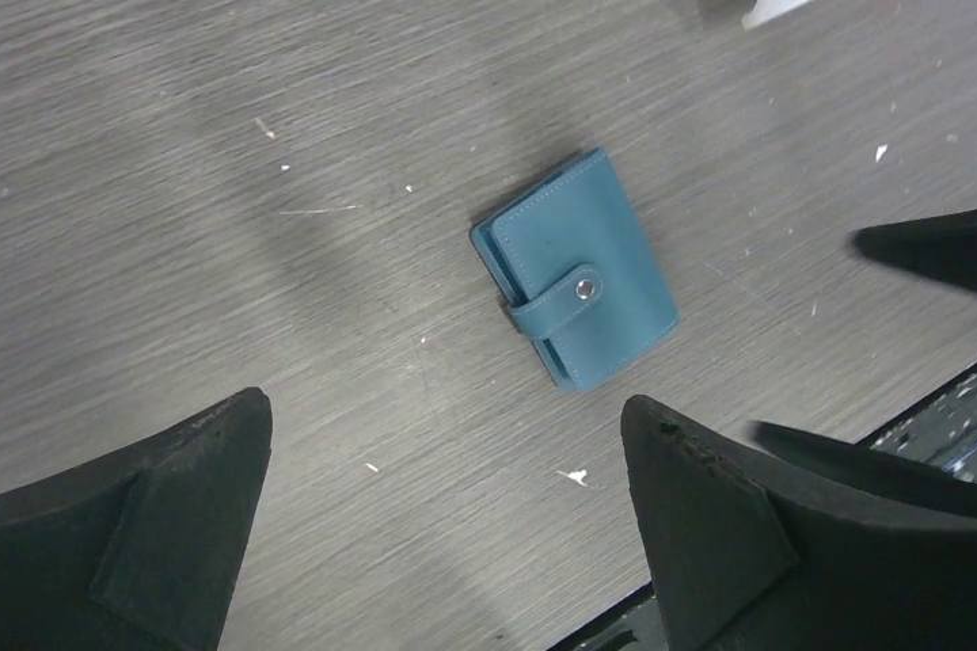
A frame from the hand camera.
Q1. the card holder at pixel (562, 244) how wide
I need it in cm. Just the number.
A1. 8.1

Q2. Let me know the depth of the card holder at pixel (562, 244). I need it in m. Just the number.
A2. 0.281

